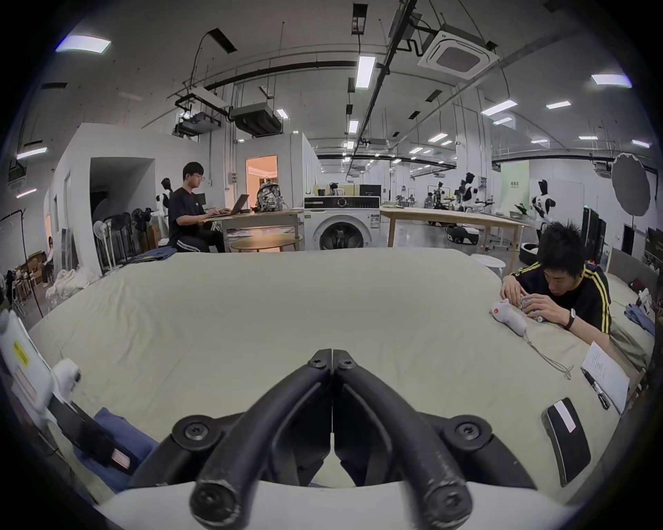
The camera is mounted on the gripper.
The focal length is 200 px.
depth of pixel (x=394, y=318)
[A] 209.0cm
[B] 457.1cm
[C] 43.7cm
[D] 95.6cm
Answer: [C]
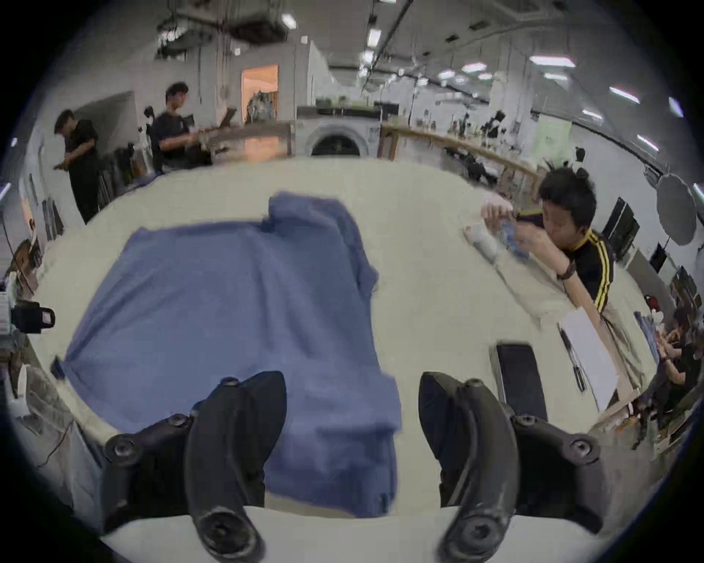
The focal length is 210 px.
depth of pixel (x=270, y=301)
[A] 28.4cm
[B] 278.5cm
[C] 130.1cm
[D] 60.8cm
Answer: [A]
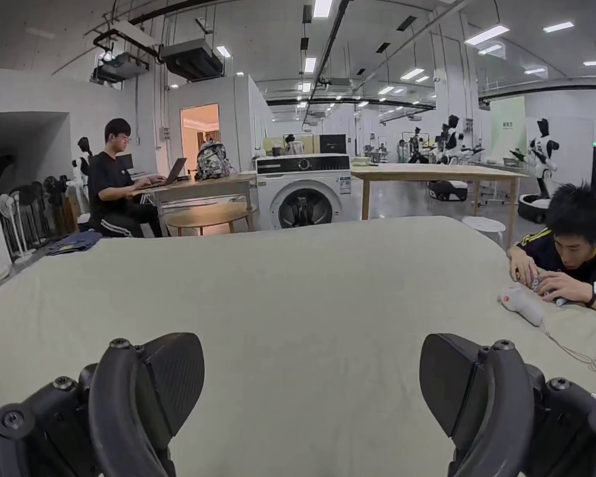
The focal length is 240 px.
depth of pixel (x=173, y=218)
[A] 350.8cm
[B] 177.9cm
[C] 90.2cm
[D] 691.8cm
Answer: [B]
